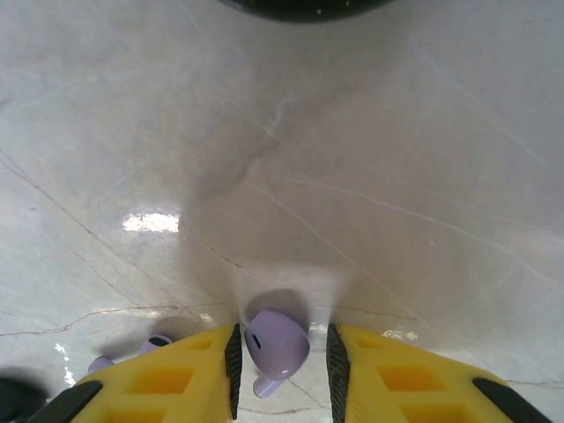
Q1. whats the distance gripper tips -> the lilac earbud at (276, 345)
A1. About 10 mm

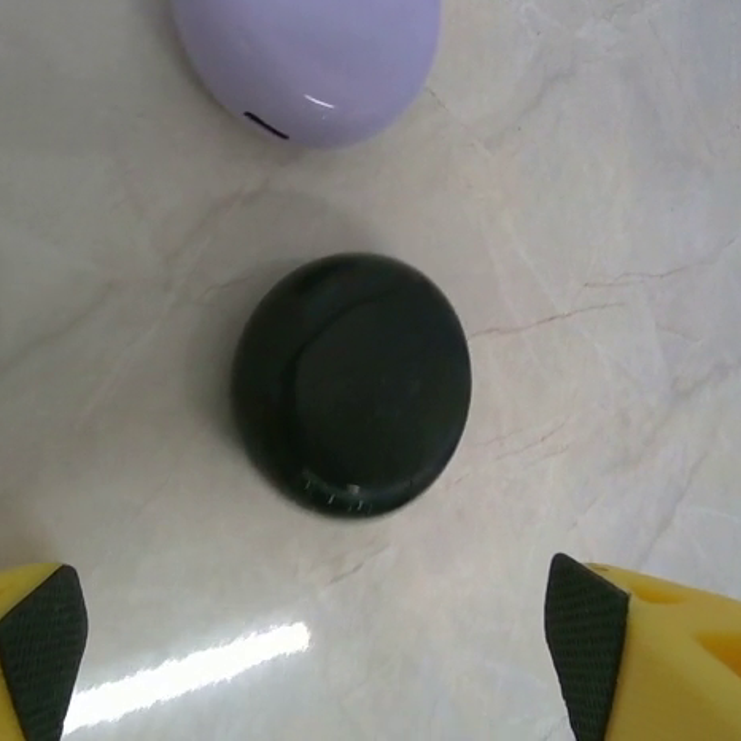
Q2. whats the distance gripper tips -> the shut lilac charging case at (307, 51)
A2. About 85 mm

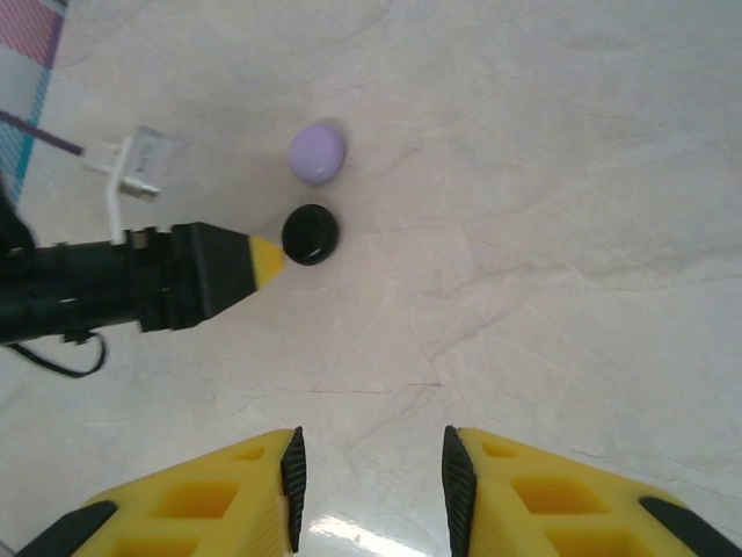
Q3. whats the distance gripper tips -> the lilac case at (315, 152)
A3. About 309 mm

